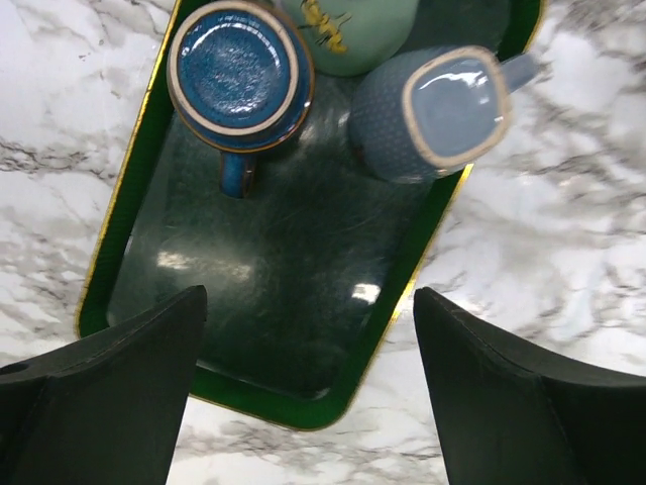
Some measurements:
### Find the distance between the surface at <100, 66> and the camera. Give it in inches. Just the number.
8.9

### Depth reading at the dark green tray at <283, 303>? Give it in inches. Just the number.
10.4

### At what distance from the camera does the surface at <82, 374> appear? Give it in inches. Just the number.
3.0

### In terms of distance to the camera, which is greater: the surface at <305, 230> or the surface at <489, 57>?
surface at <305, 230>

